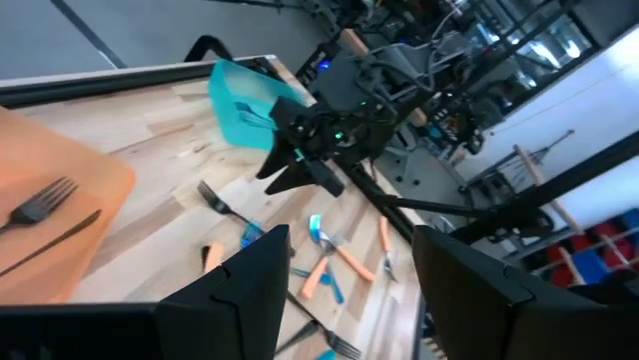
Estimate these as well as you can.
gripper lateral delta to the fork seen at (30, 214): 310 millimeters to the left
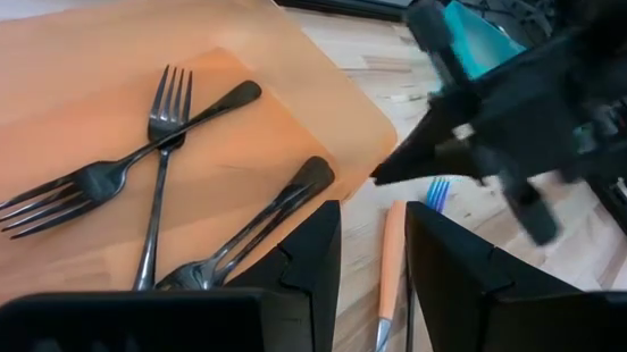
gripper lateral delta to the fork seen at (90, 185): 158 millimeters to the left
